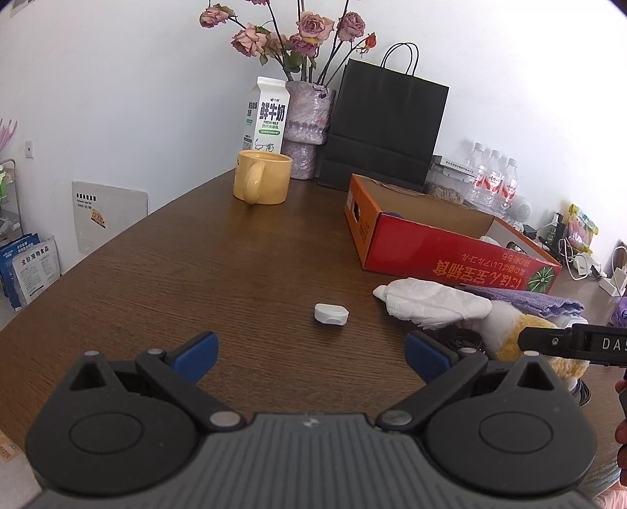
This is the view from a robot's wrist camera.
- How far away does point column 533, row 86 sit from the point where this was shot?
1) 14.4 inches
2) 23.0 inches
- 2)
- Report the depth value at the small white case at column 331, row 313.
1) 2.7 inches
2) 9.0 inches
3) 1.5 inches
4) 5.0 inches
- 2)
- Is point column 408, row 95 in excess of 10 inches from the lens?
1) Yes
2) No
- 1)
- In this image, is point column 103, row 70 over 50 inches away from the camera?
1) No
2) Yes
- 1)
- How far from the small white case at column 331, row 313 is point column 103, row 70?
1) 183.0 inches
2) 89.9 inches
3) 44.2 inches
- 3)
- Estimate the camera's range to point column 269, row 282.
1) 3.5 inches
2) 6.2 inches
3) 11.0 inches
4) 2.0 inches
- 3)
- At what distance from the camera does point column 341, row 11 appear?
1) 22.7 inches
2) 109.1 inches
3) 239.5 inches
4) 49.7 inches
- 1)
